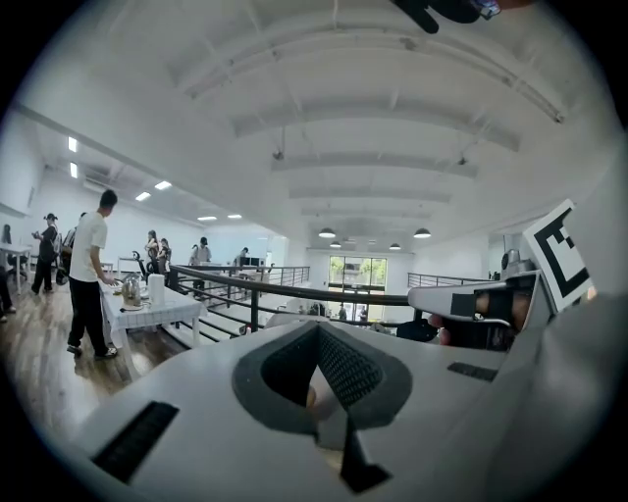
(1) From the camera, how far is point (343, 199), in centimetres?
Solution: 508.4
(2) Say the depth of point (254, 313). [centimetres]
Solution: 124.7
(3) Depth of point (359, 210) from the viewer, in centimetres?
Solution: 560.1
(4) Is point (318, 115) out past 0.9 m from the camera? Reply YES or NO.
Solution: YES.
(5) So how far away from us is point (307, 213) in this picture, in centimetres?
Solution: 602.4
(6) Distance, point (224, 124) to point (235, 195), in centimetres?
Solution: 141.1
